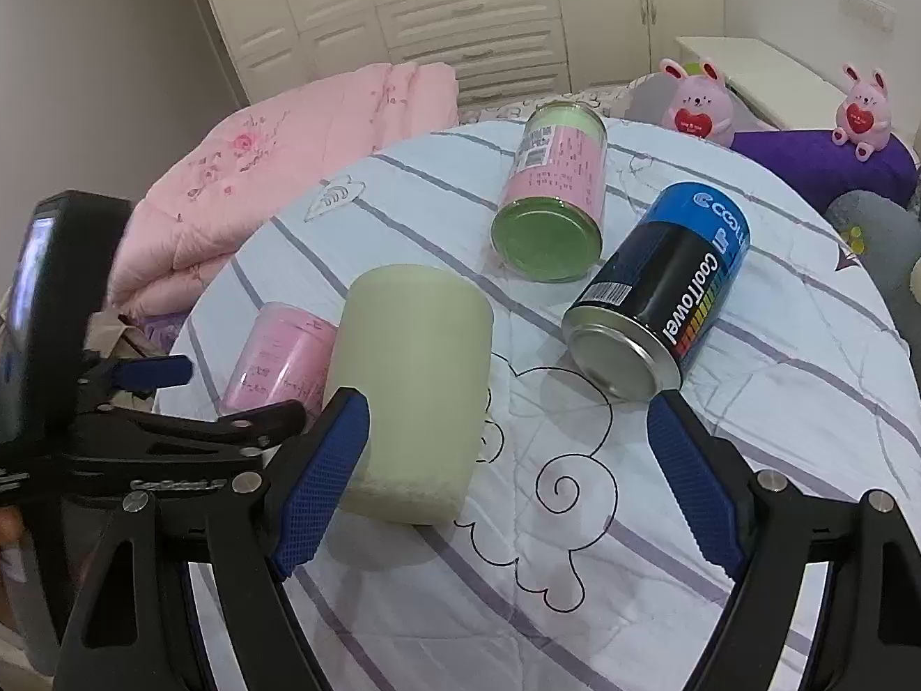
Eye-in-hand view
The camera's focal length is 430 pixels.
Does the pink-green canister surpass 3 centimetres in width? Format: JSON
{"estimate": true}

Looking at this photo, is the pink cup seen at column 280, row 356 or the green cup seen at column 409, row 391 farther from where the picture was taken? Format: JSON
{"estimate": "pink cup"}

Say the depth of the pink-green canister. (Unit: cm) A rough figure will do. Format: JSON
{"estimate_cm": 23}

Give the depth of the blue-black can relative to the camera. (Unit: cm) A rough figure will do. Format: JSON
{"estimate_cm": 18}

